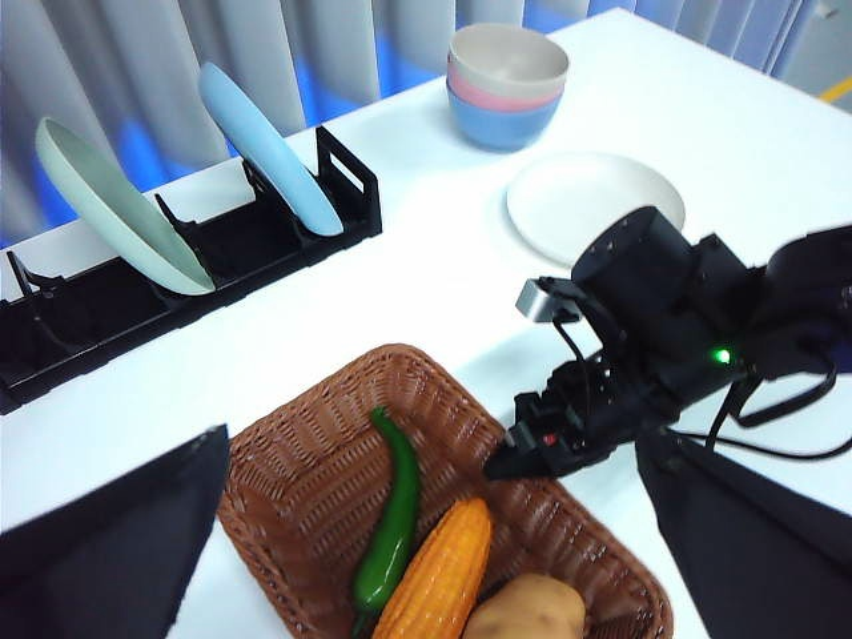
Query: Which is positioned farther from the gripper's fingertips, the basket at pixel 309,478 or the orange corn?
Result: The basket
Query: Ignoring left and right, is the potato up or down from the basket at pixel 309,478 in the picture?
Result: Down
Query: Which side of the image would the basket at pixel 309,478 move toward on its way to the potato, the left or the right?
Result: Right
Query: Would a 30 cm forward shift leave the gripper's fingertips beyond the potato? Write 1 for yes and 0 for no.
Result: 1
